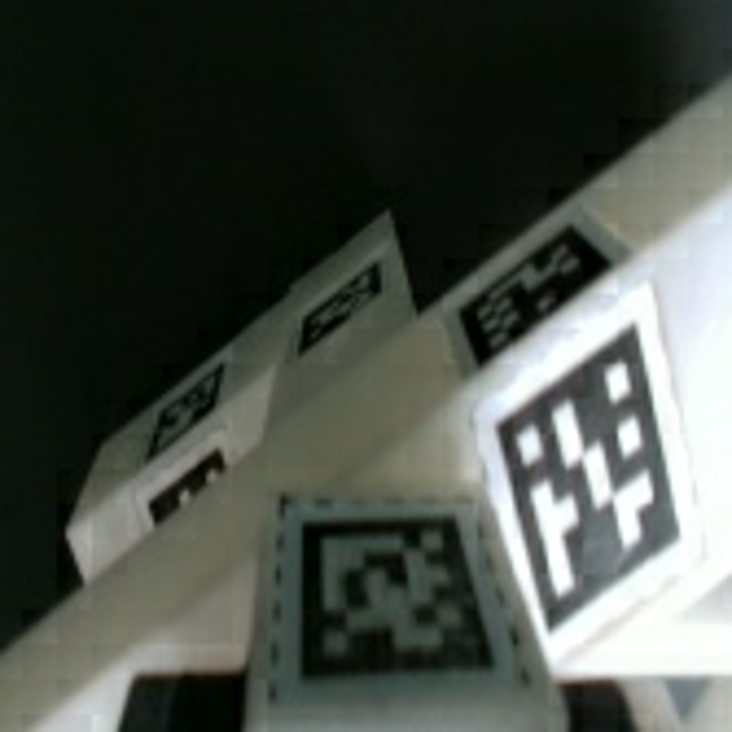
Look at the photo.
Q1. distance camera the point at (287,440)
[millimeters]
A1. about 121 millimeters

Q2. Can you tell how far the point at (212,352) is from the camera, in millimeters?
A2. about 199 millimeters

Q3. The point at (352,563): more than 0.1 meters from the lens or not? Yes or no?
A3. no

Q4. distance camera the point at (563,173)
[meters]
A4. about 0.193 meters

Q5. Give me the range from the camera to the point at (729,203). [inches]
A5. about 3.7 inches

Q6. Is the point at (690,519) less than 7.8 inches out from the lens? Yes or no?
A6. yes

